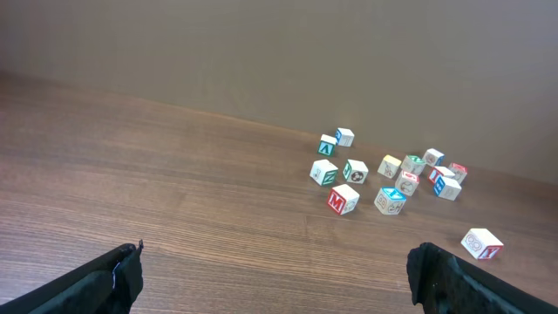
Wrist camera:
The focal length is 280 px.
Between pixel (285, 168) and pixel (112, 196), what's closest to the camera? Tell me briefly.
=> Of pixel (285, 168) and pixel (112, 196), the camera is closer to pixel (112, 196).
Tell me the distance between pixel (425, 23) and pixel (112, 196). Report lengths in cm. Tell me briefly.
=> The actual distance between pixel (425, 23) and pixel (112, 196) is close to 59.3 cm.
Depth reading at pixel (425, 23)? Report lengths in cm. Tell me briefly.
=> The z-distance from the camera to pixel (425, 23) is 52.7 cm.
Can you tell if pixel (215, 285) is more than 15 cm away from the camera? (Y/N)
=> Y
